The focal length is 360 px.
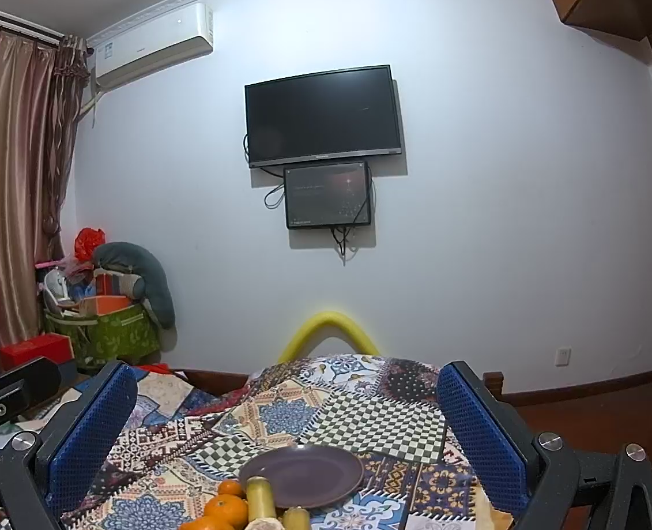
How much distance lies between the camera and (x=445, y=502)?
420 millimetres

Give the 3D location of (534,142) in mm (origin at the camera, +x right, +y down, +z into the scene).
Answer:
(1023, -583, 1442)

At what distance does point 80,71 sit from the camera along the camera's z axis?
1.728 metres

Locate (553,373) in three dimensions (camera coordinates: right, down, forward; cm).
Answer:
(122.9, 56.6, 155.9)

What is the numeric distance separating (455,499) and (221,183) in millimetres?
1705

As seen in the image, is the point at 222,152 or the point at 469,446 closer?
the point at 469,446

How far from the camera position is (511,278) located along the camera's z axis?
1.549m

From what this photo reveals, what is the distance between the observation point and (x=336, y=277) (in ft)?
5.591

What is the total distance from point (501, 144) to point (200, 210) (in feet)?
5.100

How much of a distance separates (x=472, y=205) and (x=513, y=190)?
22.8 cm

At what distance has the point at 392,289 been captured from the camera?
1.661m

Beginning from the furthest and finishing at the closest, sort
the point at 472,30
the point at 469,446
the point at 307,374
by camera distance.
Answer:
the point at 472,30, the point at 307,374, the point at 469,446

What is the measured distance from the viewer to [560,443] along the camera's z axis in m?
0.068

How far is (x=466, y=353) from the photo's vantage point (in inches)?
64.34

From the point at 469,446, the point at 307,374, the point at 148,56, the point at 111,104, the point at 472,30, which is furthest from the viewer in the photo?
the point at 111,104

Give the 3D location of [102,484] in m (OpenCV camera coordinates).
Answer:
(-0.357, 0.368, 0.422)

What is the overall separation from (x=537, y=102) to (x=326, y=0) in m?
1.202

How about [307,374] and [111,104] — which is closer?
[307,374]

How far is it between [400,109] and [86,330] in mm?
1887

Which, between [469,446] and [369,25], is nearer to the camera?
[469,446]

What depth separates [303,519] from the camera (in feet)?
1.203

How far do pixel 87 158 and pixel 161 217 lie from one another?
0.786 meters

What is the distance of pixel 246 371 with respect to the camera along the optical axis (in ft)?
6.058
